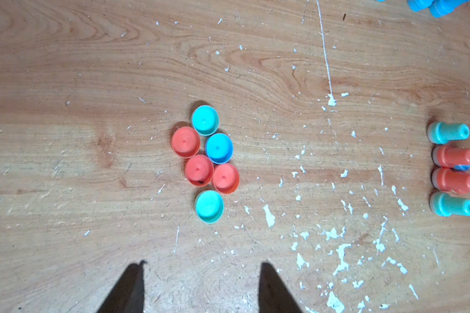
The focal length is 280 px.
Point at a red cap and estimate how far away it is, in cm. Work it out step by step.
Pixel: (225, 173)
Opposite edges: (225, 163), (225, 193)
Apparent span = 193 - 163 = 30 px
Real span ~ 2.6 cm
Depth = focal length * real span / apparent span = 280 * 2.6 / 30 = 24.3 cm
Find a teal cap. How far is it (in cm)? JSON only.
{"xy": [208, 203], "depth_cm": 25.5}
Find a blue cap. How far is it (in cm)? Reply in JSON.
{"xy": [220, 144], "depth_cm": 26.6}
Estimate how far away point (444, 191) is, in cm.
34.0
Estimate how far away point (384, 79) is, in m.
0.34
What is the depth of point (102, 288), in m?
0.22
